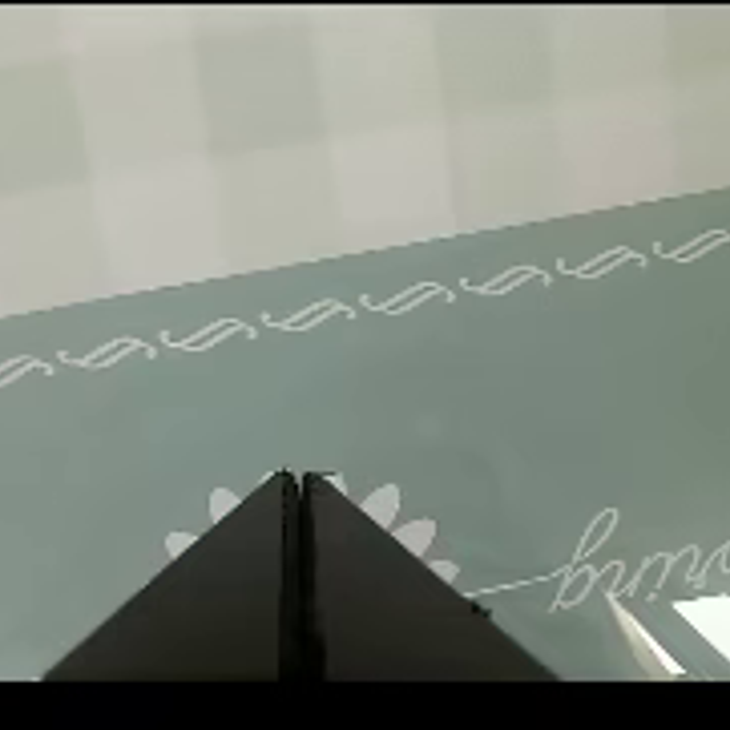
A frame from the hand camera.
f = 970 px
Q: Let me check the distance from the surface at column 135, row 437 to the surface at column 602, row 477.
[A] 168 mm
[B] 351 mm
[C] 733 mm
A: [A] 168 mm
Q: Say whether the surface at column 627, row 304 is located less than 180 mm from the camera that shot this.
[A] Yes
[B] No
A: [B] No
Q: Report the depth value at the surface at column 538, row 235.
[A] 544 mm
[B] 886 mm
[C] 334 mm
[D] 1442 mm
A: [C] 334 mm
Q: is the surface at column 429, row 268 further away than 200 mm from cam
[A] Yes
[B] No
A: [A] Yes
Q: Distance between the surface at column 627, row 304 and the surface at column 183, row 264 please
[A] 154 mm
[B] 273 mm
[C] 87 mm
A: [A] 154 mm
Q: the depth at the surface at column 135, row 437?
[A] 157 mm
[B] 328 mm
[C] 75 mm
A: [B] 328 mm
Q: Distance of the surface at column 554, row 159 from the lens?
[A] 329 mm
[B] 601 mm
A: [A] 329 mm
